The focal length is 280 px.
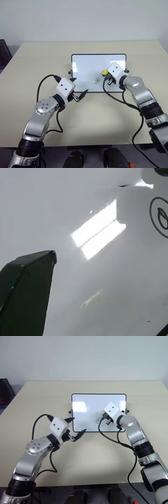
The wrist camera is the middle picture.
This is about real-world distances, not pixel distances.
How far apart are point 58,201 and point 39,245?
3.6 cm

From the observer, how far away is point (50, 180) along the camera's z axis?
20.6 cm

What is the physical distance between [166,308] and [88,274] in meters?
0.057

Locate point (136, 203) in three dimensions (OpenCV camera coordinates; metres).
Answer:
(0.040, -0.037, 0.207)

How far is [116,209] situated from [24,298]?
0.141 m

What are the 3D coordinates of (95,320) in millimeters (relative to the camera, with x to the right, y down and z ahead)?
(8, 44, 180)

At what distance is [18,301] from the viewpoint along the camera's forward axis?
0.073 meters

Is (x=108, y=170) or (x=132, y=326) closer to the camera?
(x=132, y=326)

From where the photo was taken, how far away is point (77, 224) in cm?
19.8

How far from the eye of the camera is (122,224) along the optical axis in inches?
7.92

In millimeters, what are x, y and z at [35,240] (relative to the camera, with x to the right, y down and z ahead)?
(-32, -8, 192)

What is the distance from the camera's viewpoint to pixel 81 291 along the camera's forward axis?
7.28 inches

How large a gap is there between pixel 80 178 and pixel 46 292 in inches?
5.14

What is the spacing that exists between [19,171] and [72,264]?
0.260 feet

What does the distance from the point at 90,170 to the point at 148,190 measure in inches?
1.87

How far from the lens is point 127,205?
206 millimetres

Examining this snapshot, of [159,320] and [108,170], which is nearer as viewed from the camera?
[159,320]

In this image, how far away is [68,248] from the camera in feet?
0.632

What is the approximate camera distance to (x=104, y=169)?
0.701 feet

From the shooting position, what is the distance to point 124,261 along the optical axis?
0.634ft
